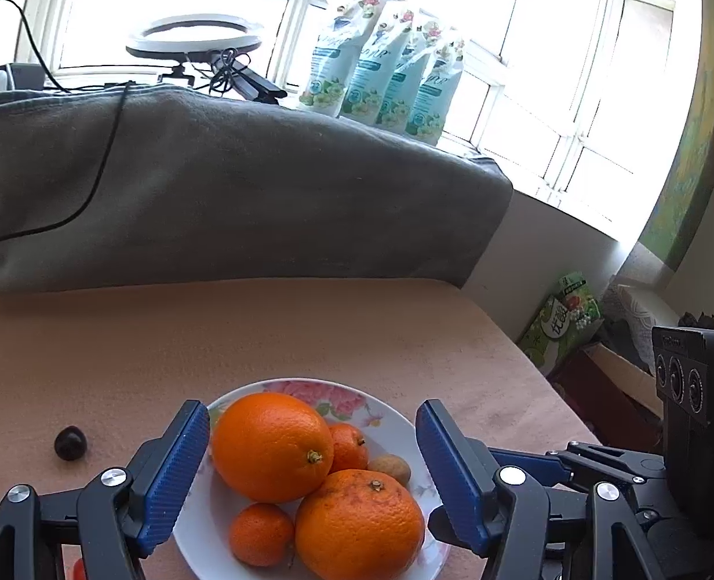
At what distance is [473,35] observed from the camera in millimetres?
1054

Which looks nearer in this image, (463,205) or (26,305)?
(26,305)

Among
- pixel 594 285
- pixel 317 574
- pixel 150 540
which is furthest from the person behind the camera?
pixel 594 285

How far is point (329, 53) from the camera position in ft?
1.42

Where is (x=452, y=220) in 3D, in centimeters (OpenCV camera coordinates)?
(12.7, -9.2, 45.4)

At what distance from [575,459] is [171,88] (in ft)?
1.29

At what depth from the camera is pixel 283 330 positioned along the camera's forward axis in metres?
0.33

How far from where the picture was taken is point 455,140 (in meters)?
1.24

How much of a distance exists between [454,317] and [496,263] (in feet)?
0.57

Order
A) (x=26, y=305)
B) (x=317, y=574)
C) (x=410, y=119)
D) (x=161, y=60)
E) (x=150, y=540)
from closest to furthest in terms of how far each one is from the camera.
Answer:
(x=150, y=540) < (x=317, y=574) < (x=26, y=305) < (x=161, y=60) < (x=410, y=119)

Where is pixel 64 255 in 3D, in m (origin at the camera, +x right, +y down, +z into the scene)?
(-0.245, -0.034, 0.226)

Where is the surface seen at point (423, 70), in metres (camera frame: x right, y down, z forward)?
(0.116, -0.351, 0.488)

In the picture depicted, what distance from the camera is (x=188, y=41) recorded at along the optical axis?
390 mm

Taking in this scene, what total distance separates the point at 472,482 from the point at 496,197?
1.513 ft

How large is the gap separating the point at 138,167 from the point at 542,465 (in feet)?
1.16

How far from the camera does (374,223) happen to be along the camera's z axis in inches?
15.81

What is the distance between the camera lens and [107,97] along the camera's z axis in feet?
0.67

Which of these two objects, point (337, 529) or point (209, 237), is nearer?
point (337, 529)

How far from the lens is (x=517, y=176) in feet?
4.93

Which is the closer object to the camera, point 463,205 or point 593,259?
point 463,205

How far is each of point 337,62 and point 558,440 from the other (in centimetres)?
55.6

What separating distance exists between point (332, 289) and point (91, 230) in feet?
0.87

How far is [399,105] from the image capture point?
521 mm
